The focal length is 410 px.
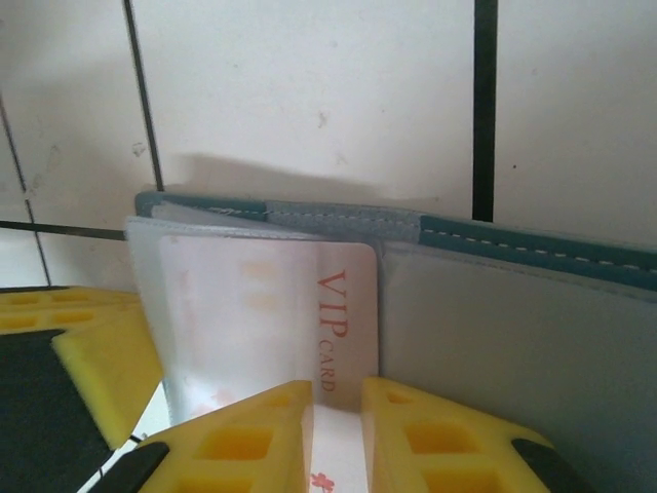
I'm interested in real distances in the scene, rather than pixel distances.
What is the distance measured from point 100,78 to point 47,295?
0.072 m

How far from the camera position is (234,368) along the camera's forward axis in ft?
0.351

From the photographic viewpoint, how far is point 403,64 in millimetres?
80

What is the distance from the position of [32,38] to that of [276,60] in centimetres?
11.4

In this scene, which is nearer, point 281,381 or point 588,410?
point 588,410

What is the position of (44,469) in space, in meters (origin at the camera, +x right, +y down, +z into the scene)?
(-0.067, 0.052, 0.095)

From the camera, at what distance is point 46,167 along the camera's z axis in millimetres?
167

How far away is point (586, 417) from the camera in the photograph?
0.077 meters

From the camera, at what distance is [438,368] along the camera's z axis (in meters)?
0.087

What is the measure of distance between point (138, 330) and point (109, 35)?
0.298ft

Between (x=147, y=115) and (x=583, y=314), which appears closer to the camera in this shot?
(x=583, y=314)

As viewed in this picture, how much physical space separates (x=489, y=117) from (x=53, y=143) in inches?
6.41

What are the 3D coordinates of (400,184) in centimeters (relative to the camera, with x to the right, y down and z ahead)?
(1.6, -1.4, 8.7)

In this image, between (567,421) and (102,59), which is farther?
(102,59)

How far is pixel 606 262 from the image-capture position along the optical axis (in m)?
0.070

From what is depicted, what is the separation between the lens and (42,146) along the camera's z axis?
0.164 m

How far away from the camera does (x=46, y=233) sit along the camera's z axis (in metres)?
0.183
